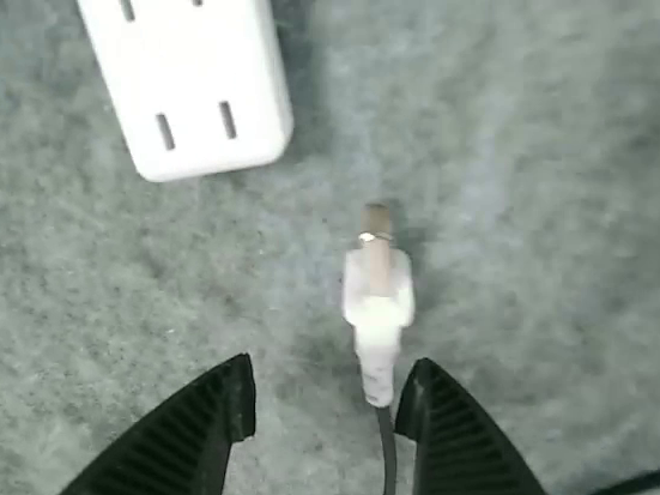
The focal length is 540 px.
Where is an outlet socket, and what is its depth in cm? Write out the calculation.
Pixel: (193, 84)
Endpoints: (109, 93), (281, 64)
Size in pixels = √((281 - 109)² + (93 - 64)²) = 174 px
True size ≈ 3.1 cm
Depth = focal length × true size / size in pixels = 540 × 3.1 / 174 = 9.6 cm
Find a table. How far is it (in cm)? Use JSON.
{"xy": [534, 144], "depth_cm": 11.3}
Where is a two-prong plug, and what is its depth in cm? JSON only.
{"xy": [379, 295], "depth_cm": 11.4}
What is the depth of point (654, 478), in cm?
15.1
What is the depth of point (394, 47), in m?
0.106
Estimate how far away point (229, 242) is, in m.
0.129
